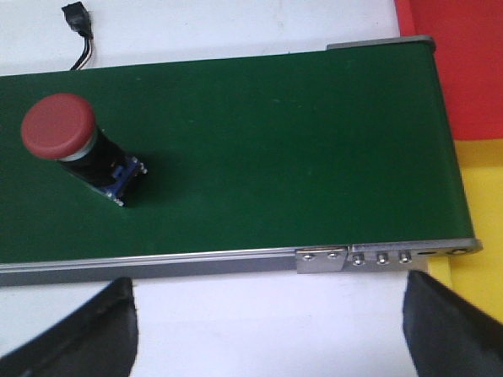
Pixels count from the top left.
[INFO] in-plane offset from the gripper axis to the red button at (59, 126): left 0.105 metres, then up 0.030 metres
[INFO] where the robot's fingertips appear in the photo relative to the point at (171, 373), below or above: above
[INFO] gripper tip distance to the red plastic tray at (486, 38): 0.371 metres
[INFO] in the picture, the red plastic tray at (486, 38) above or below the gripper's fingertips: above
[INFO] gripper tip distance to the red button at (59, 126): 0.150 metres
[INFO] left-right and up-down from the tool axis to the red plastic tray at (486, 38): right 0.194 metres, then up 0.068 metres
